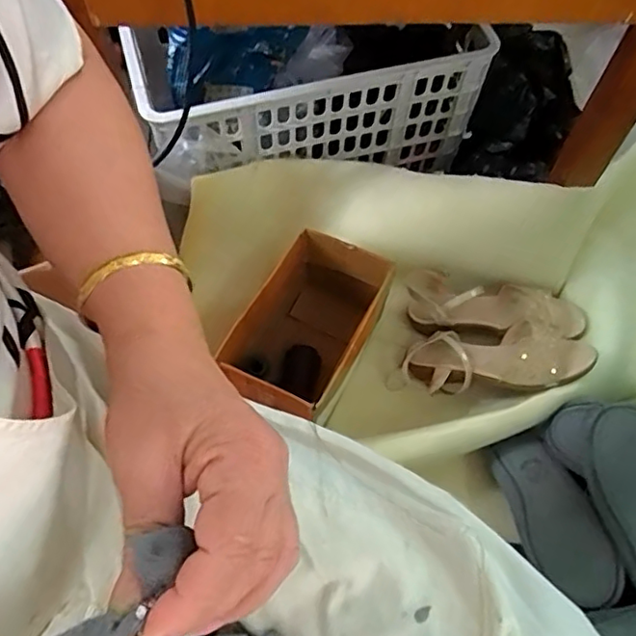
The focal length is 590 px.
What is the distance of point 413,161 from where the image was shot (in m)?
0.969

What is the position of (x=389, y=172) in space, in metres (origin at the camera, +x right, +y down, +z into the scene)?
(0.104, -0.211, 0.857)

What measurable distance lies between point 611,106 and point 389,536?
54.3cm

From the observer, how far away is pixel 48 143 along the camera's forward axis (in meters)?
0.302

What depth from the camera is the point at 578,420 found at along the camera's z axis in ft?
2.406

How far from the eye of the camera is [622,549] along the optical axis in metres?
0.675

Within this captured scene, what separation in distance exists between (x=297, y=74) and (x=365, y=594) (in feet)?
2.337

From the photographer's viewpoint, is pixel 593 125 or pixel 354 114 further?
pixel 354 114

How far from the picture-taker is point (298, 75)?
836 mm

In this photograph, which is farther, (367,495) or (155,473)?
(367,495)

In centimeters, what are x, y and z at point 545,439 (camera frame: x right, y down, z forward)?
(29.3, 15.7, 76.3)

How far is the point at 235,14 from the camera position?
0.520 meters

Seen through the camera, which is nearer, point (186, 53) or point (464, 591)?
point (464, 591)

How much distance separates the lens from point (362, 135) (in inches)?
35.34

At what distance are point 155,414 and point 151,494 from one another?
0.031 m

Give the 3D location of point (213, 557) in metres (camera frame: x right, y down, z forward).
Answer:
(-0.038, 0.087, 0.216)

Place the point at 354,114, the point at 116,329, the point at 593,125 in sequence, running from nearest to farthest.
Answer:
the point at 116,329, the point at 593,125, the point at 354,114

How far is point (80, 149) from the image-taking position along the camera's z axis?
303mm

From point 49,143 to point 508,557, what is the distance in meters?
0.344

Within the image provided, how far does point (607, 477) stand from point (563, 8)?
50.1cm

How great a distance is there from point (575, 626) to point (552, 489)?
0.423 metres

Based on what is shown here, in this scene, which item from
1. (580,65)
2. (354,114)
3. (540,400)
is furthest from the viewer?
(580,65)

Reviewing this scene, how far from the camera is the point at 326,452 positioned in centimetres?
38.3
